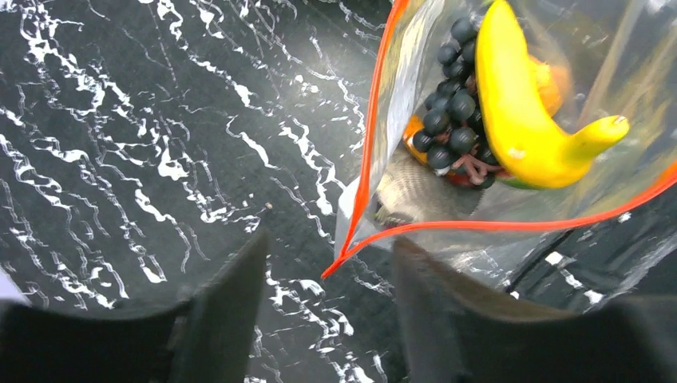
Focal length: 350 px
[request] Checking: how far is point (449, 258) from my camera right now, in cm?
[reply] 35.4
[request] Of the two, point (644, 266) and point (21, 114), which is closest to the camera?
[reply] point (644, 266)
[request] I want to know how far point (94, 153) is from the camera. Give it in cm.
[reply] 43.0
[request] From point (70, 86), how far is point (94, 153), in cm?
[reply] 9.7
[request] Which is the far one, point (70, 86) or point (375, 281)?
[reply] point (70, 86)
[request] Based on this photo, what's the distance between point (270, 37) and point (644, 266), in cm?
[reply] 45.1
